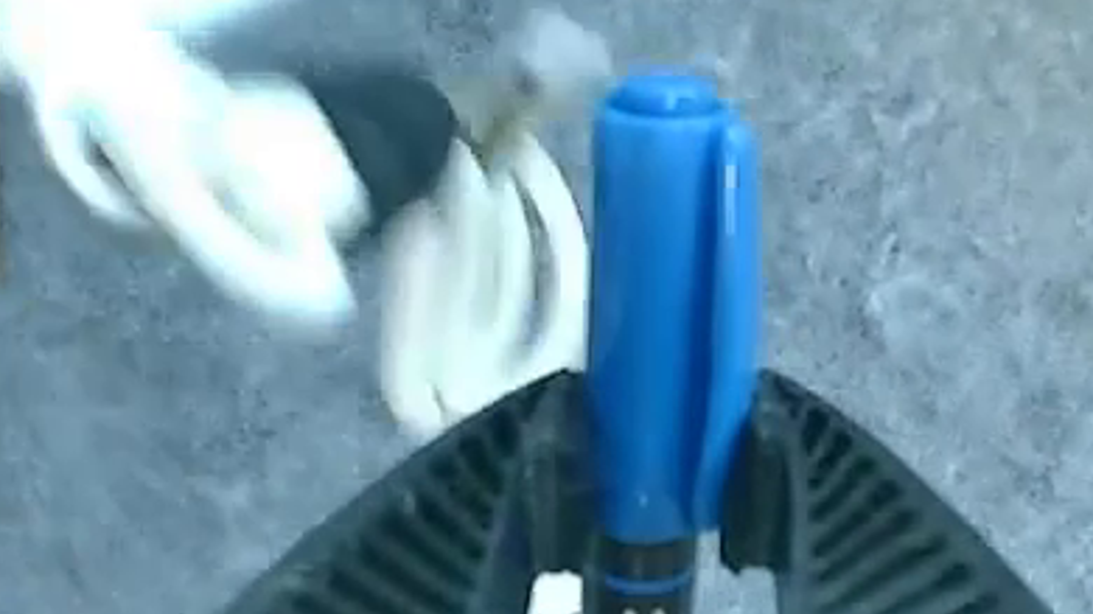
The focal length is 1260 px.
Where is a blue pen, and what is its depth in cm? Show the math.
Location: (676, 172)
Endpoints: (592, 455), (730, 460)
Size in pixels = √((730 − 592)² + (460 − 455)²) = 138 px
Real size ≈ 1.3 cm
Depth = focal length × real size / size in pixels = 1260 × 1.3 / 138 = 11.9 cm
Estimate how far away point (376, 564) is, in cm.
9.8
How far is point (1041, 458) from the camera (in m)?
0.243
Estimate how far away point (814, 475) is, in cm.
11.2
